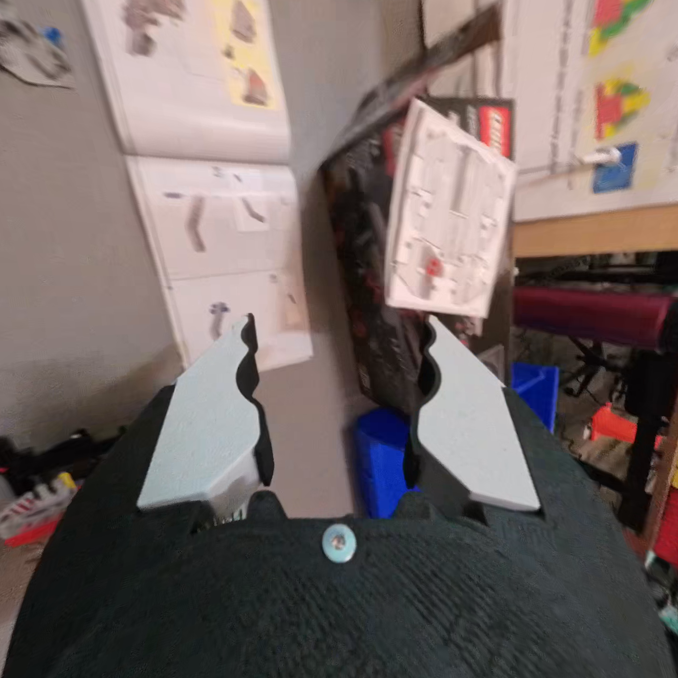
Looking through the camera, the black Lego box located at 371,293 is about 28.6 centimeters away.
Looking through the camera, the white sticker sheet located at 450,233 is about 20.5 centimeters away.
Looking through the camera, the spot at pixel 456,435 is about 7.3 centimeters away.
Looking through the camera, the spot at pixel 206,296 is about 26.3 centimeters away.
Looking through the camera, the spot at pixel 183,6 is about 21.4 centimeters away.
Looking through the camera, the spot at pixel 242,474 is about 7.1 centimeters away.
